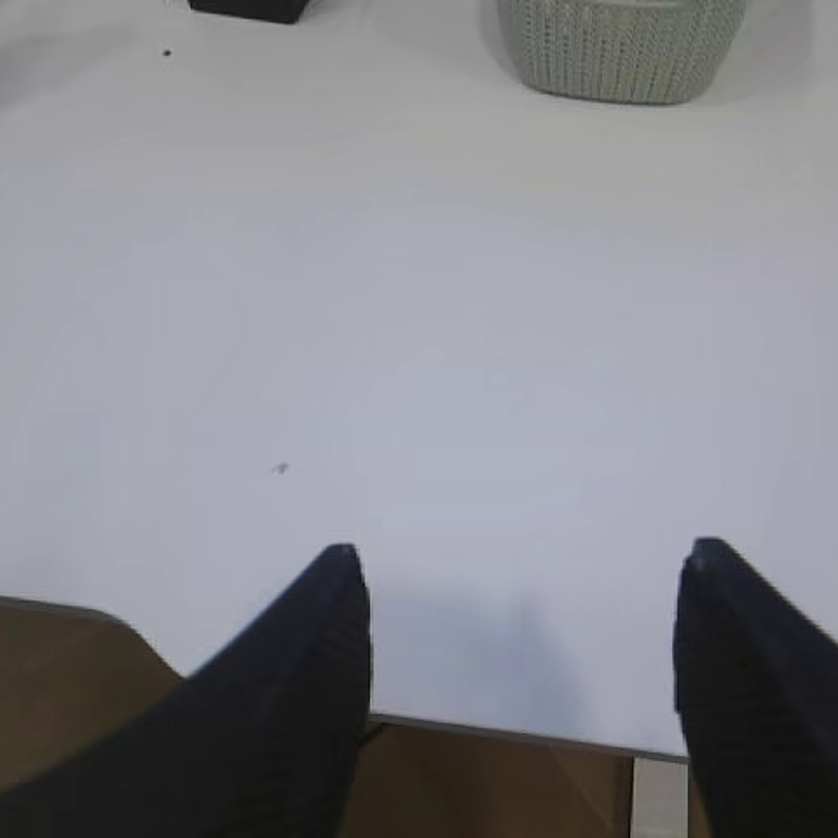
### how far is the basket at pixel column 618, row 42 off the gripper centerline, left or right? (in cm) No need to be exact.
I'd say 6 centimeters right.

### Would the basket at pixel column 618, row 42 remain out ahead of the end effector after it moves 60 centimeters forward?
No.

